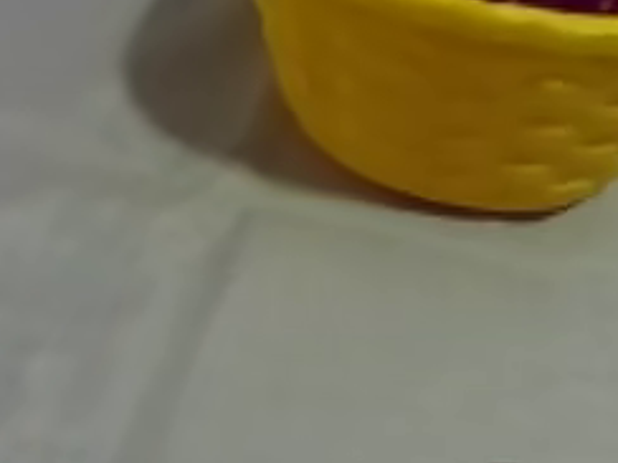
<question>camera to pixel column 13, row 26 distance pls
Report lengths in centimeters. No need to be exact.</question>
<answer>45 cm from the camera.</answer>
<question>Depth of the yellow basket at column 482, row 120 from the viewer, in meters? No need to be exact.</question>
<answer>About 0.33 m from the camera.</answer>
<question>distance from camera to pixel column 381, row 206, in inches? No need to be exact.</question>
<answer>Around 15 in.</answer>
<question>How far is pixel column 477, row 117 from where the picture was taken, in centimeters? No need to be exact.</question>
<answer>It's about 33 cm away.</answer>
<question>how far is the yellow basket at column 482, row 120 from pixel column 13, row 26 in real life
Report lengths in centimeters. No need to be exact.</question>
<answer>24 cm or so.</answer>
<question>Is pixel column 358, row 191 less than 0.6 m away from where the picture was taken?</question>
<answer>Yes</answer>
